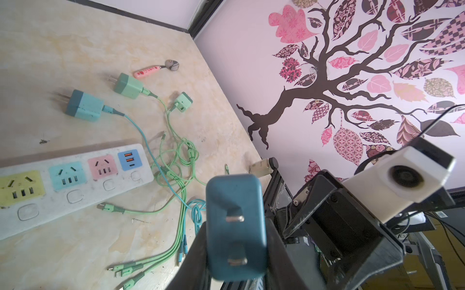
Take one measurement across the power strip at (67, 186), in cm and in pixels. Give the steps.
Actual size ≈ 7.8 cm
Opposite edges: (57, 157), (77, 210)
Size in the image = √((77 − 57)² + (210 − 157)²) = 57 px
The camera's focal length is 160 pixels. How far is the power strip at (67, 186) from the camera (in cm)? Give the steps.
Depth = focal length × actual size / size in the image = 160 × 7.8 / 57 = 21.9 cm
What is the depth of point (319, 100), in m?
0.665
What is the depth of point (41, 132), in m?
0.253
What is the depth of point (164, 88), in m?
0.480
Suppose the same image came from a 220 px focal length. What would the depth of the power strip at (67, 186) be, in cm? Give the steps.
Depth = focal length × actual size / size in the image = 220 × 7.8 / 57 = 30.1 cm
